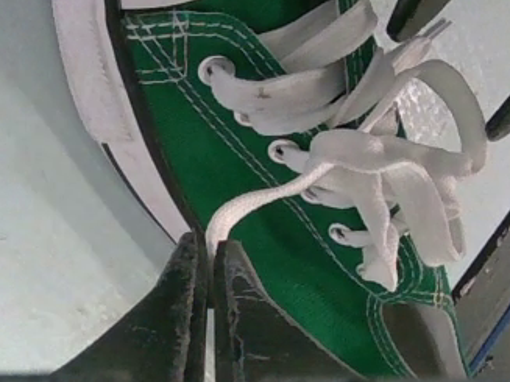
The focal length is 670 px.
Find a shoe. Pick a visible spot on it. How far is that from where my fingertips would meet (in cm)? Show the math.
Where the fingertips would meet: at (211, 251), depth ~ 14.9 cm
Shoe: at (239, 84), depth ~ 16.8 cm
Ahead = object depth - fingertip depth = 16.8 - 14.9 = 1.9 cm
Right of the fingertips ~ 0.7 cm
Down from the fingertips ~ -3.9 cm
Distance = sqrt(ahead**2 + right**2 + down**2) = sqrt(1.9**2 + 0.7**2 + (-3.9)**2) = 4.4 cm
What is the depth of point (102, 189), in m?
0.210
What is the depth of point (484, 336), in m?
0.406
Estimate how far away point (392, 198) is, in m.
0.187
